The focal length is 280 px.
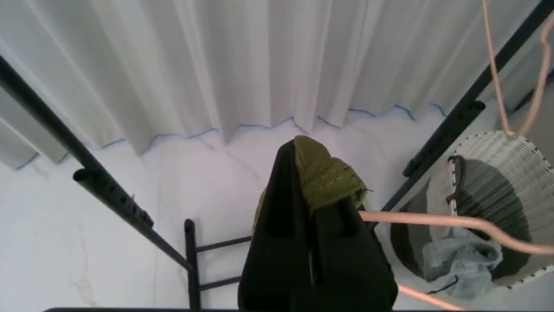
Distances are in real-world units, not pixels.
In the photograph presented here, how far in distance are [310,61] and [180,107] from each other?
59.0 cm

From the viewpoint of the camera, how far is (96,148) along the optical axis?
132.6 centimetres

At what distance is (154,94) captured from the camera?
1.17 meters

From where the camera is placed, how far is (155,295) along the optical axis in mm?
1012

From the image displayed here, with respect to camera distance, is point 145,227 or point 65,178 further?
point 65,178

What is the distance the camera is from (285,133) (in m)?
1.43

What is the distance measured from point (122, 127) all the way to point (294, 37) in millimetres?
802

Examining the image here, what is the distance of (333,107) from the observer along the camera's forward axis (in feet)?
4.48

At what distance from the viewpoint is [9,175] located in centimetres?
124.4

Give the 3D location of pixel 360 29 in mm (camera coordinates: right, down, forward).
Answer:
(310, -468, 1031)

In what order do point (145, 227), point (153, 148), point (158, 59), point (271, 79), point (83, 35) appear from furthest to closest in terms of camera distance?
point (153, 148) → point (271, 79) → point (158, 59) → point (83, 35) → point (145, 227)

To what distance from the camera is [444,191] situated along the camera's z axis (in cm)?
79.9

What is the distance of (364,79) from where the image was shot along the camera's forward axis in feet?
4.24

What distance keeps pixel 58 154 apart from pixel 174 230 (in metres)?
0.69

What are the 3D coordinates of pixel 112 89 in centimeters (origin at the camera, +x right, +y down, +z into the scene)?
(-62.6, -25.4, 105.7)

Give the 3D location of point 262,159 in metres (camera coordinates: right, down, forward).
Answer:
(-0.066, 0.017, 1.338)

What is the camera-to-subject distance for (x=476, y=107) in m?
0.54

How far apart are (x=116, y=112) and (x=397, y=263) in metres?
1.28

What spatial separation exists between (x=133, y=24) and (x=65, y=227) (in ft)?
2.83

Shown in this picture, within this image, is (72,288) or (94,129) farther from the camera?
(94,129)

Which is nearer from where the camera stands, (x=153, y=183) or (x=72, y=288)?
(x=72, y=288)

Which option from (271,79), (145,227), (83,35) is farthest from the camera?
(271,79)

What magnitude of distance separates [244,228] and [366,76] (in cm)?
86.4
